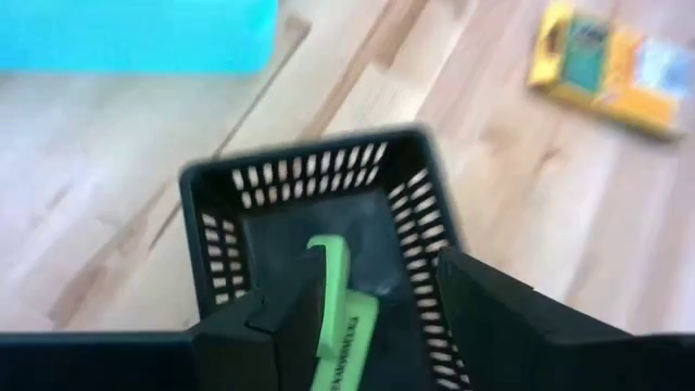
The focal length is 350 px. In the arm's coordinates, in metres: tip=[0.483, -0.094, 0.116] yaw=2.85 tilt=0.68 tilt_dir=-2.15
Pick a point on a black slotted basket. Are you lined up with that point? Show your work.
Black slotted basket: at (353, 188)
Spot straight below the gripper: (338, 278)
Offset right in the picture ≈ 0.010 m
Offset up in the picture ≈ 0.051 m
Picture right, in the arm's axes = (cos(yaw), sin(yaw)) = (cos(2.85), sin(2.85)) = (-0.958, 0.287)
Picture up, in the arm's axes = (-sin(yaw), cos(yaw)) = (-0.287, -0.958)
Move = offset right × picture right + offset up × picture up = 0.010 × (-0.958, 0.287) + 0.051 × (-0.287, -0.958) = (-0.024, -0.046) m
Target = tip + move = (0.483, -0.094) + (-0.024, -0.046) = (0.459, -0.140) m
Distance to move = √((-0.024)² + (-0.046)²) = 0.052 m
Lined up (within 0.02 m)? 0.052 ≥ 0.02, so no
